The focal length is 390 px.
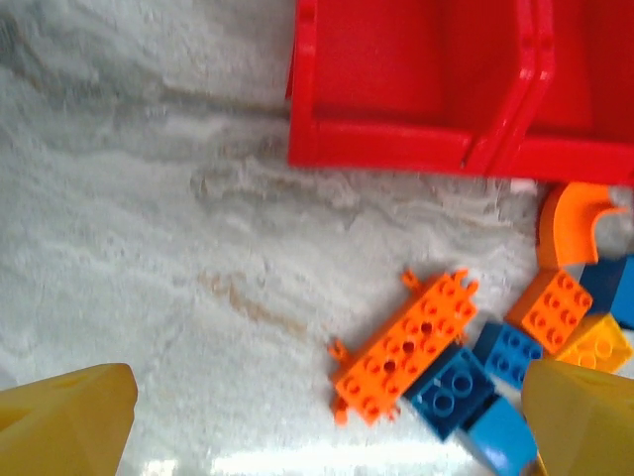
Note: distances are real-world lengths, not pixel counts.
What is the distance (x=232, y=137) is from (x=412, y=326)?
0.16m

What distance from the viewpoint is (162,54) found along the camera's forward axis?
24.0 cm

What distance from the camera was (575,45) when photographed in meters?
0.30

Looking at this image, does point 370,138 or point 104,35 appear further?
point 104,35

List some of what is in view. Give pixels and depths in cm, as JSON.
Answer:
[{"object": "orange flat plate", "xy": [401, 347], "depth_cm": 22.7}]

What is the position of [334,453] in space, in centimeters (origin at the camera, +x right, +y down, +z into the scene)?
(0.8, 12.9, 23.2)

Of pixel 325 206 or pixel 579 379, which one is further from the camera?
pixel 325 206

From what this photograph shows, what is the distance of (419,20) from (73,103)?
0.763ft

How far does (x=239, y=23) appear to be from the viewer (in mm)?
251

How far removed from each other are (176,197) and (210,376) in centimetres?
10.7

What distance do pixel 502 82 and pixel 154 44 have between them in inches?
8.14

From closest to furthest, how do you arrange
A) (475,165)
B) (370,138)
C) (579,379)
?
(579,379)
(370,138)
(475,165)

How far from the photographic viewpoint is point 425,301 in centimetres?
23.3

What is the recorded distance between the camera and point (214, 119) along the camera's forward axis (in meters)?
0.24

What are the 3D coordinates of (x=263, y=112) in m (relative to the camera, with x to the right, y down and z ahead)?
(-0.037, -0.080, 0.247)

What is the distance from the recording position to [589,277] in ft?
0.89

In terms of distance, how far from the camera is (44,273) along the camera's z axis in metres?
0.21

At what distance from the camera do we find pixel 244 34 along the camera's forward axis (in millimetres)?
250
